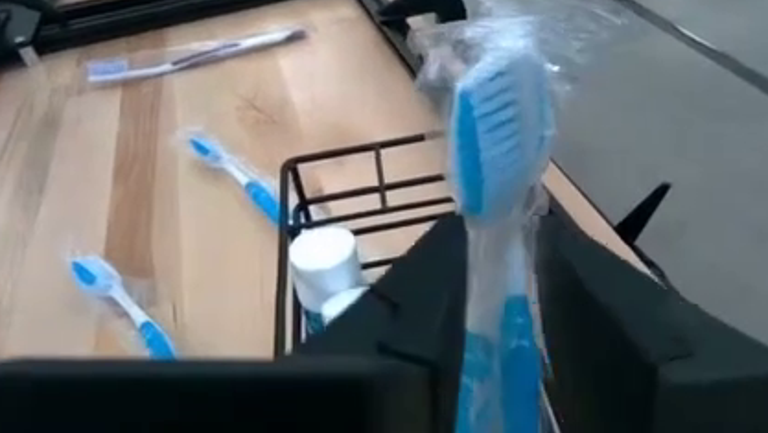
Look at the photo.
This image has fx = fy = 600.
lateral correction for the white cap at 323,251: 5.1 cm left
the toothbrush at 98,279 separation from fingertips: 28.3 cm
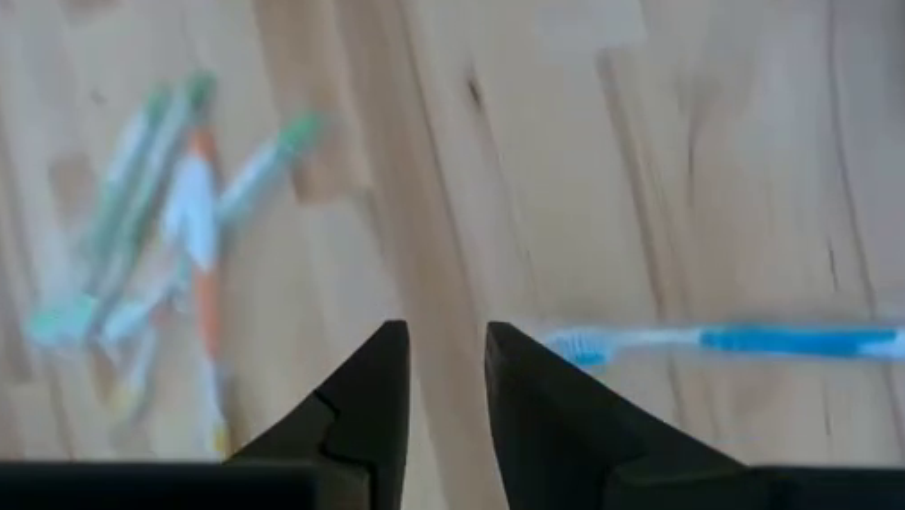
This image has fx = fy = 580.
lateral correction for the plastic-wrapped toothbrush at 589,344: 7.4 cm right
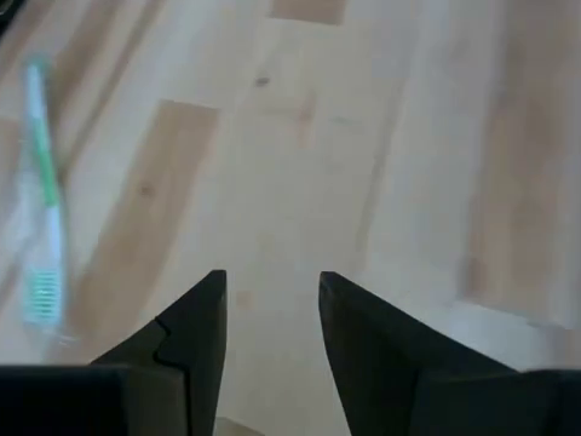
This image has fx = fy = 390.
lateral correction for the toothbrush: 11.2 cm left
